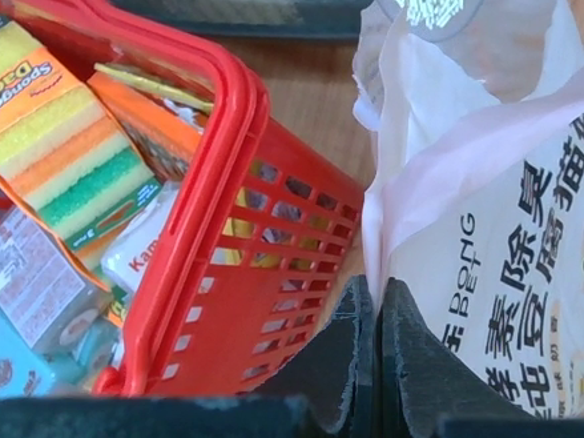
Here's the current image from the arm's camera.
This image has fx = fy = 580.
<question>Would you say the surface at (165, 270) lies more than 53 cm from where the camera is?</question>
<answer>No</answer>
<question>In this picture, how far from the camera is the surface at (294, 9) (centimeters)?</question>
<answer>41.0 cm.</answer>
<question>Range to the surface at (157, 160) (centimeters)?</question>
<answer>It's about 39.3 cm away.</answer>
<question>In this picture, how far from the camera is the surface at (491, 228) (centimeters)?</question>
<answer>Its depth is about 19.7 cm.</answer>
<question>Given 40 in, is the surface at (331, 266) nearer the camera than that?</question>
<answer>Yes</answer>
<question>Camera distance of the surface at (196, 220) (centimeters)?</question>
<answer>The depth is 23.6 cm.</answer>
